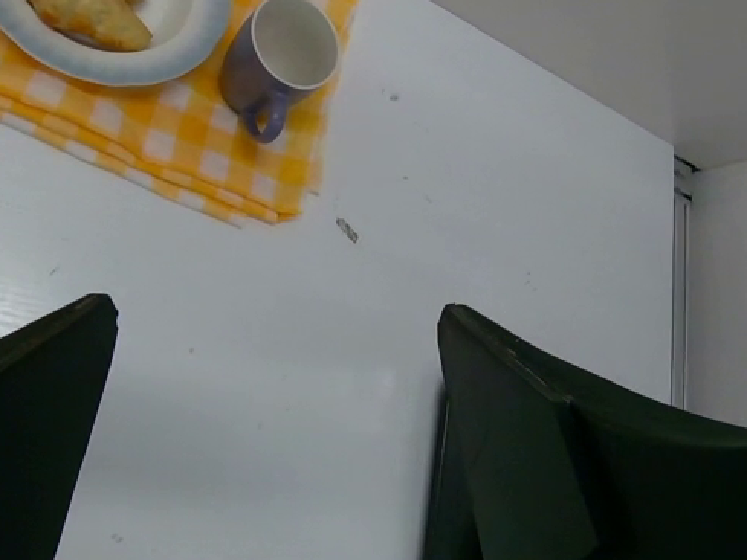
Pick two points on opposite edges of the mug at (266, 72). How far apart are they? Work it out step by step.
True span ≈ 11.4 cm
Edge pixels: (234, 109), (322, 11)
Span in pixels = √((322 - 234)² + (109 - 11)²) = 132 px
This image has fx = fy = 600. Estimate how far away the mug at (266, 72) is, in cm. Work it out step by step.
Distance = focal length · true span / span in pixels = 600 · 11.4 / 132 = 51.8 cm
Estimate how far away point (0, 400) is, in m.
0.093
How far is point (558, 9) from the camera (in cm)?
68.5
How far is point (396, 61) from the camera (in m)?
0.672
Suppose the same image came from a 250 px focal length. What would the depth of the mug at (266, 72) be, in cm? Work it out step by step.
Distance = focal length · true span / span in pixels = 250 · 11.4 / 132 = 21.6 cm
